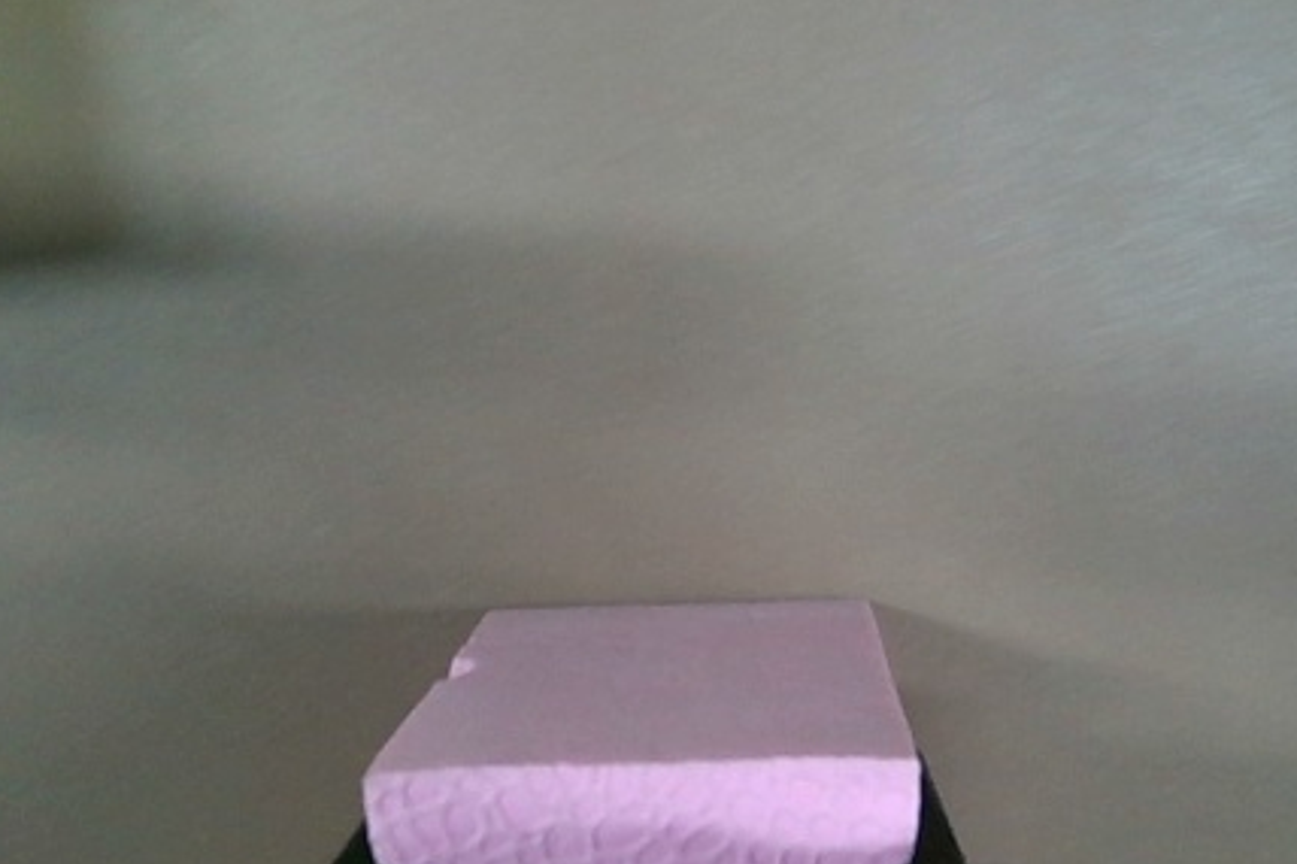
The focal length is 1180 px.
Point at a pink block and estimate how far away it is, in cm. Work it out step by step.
Location: (646, 820)
Edge pixels: (374, 847), (910, 847)
Span in the image = 910 - 374 = 536 px
True span ≈ 5.6 cm
Distance from the camera = focal length * true span / span in the image = 1180 * 5.6 / 536 = 12.3 cm
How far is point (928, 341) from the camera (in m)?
0.176
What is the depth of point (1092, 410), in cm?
17.7
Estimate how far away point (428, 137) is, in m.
0.173
